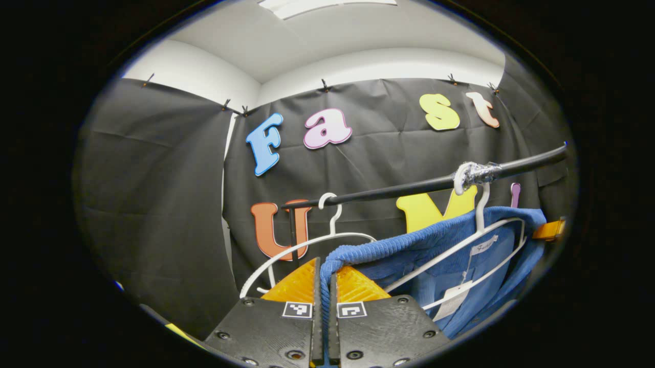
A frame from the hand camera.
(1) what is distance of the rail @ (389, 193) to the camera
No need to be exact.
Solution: Along the camera's viewing axis, the rail @ (389, 193) is 20 centimeters out.
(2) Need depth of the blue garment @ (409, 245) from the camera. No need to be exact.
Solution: The blue garment @ (409, 245) sits 13 centimeters from the camera.
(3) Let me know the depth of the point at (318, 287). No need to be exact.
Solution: The camera sees the point at (318, 287) at a depth of 9 centimeters.
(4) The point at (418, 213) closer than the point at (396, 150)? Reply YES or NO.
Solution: YES
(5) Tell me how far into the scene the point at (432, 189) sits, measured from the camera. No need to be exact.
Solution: Measured from the camera, the point at (432, 189) is 16 centimeters away.
